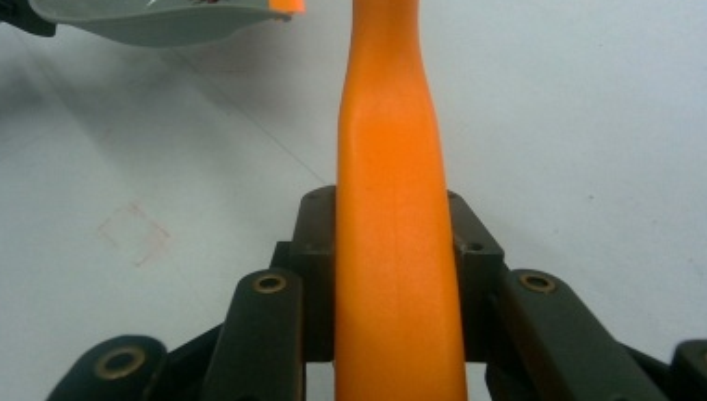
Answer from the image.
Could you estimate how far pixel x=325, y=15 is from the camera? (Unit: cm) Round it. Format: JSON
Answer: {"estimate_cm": 33}
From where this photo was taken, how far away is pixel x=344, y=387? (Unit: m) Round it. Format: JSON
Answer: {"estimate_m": 0.07}
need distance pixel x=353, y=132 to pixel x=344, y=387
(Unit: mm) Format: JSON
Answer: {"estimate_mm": 51}
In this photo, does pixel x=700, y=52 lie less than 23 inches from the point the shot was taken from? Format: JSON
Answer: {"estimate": true}
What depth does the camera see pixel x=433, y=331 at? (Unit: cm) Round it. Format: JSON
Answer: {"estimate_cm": 7}
